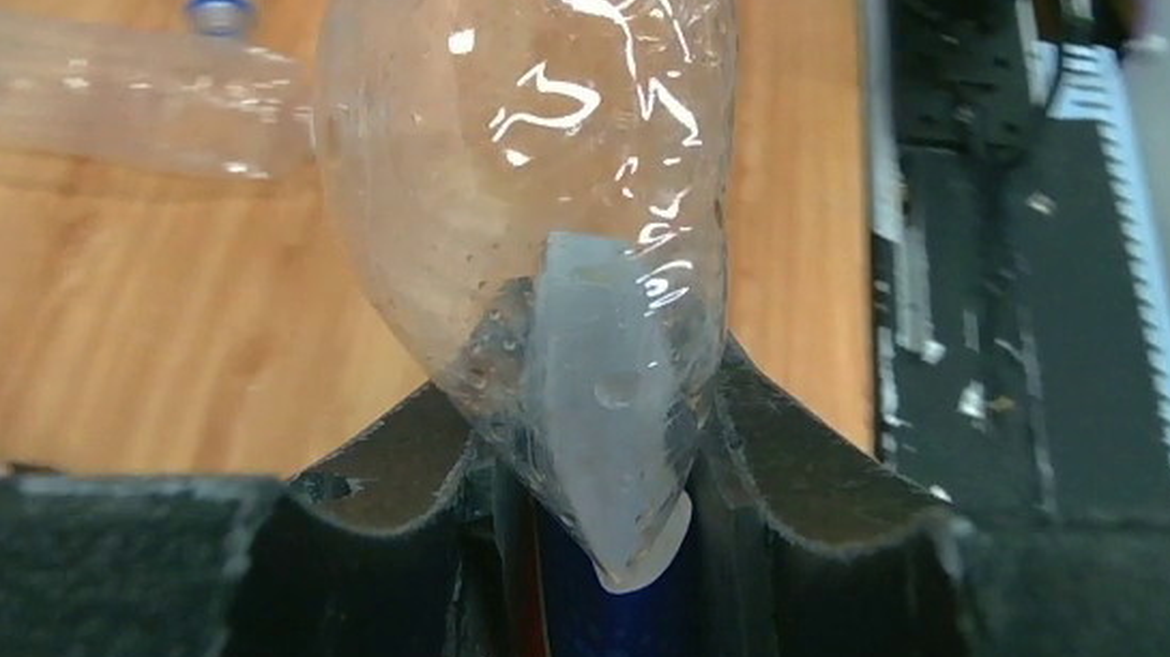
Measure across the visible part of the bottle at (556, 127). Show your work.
Real span ≈ 4.1 cm
Edges: (318, 118), (730, 135)
Apparent span = √((730 − 318)² + (135 − 118)²) = 412 px
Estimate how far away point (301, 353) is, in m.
0.395
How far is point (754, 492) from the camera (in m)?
0.074
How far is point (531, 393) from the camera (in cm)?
8.1
